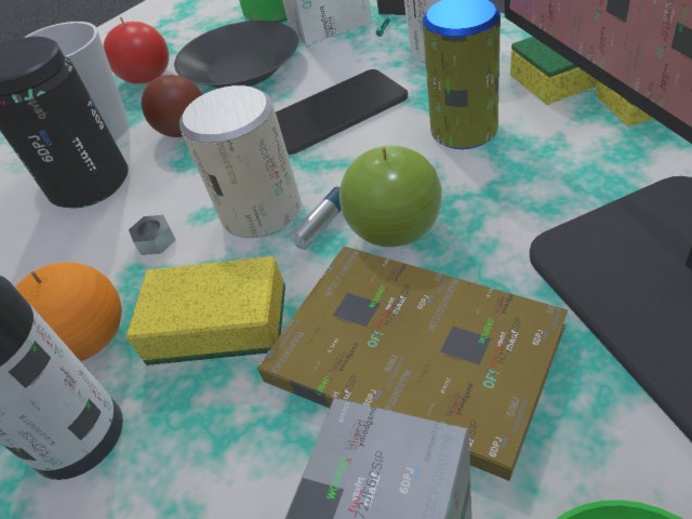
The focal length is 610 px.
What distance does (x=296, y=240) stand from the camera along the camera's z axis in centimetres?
51.0

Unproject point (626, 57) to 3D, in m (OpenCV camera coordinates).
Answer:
(0.186, -0.134, 0.389)

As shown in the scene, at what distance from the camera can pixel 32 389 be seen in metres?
0.351

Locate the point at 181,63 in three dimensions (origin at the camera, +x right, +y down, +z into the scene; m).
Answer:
(-0.195, -0.233, 0.735)

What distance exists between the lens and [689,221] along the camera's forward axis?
0.455 metres

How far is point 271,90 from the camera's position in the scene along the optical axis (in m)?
0.704

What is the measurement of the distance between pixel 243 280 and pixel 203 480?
0.140 meters

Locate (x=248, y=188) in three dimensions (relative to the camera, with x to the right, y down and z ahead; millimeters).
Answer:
(-78, -57, 493)

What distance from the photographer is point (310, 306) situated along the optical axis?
45.1 centimetres

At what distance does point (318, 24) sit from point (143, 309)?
458mm

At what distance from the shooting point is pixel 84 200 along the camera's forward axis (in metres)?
0.595

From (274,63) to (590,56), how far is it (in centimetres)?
41.9

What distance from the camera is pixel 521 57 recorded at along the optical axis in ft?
2.009

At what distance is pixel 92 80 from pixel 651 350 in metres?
0.566

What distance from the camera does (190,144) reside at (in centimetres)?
47.3

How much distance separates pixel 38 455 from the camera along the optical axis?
0.384 m

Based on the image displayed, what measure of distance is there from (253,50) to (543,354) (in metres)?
0.555
